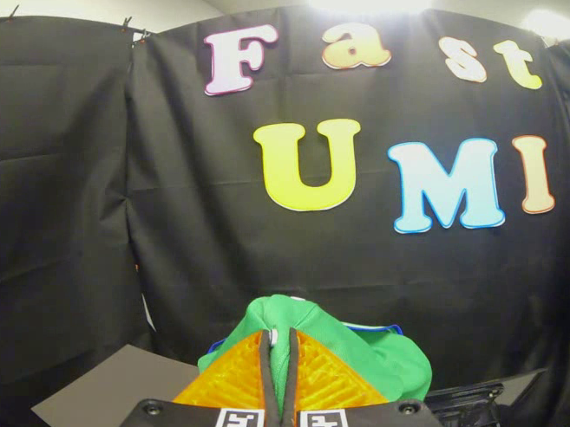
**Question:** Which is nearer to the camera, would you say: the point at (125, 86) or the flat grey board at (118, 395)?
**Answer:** Depth-wise, of the point at (125, 86) and the flat grey board at (118, 395), the nearer is the flat grey board at (118, 395).

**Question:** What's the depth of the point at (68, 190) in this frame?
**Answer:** Looking through the camera, the point at (68, 190) is about 646 mm away.

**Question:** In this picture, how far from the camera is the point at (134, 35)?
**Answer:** The depth of the point at (134, 35) is 830 mm.

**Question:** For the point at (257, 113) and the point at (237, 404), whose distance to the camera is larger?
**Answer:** Comparing the point at (237, 404) and the point at (257, 113), the more distant object is the point at (257, 113).

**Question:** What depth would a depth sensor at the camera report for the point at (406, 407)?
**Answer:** The point at (406, 407) appears at a camera distance of 58 mm.

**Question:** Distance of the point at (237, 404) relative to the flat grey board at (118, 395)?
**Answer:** As the crow flies, the flat grey board at (118, 395) to the point at (237, 404) is 408 mm.

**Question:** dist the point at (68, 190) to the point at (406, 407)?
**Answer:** The distance separating the point at (68, 190) and the point at (406, 407) is roughly 917 mm.

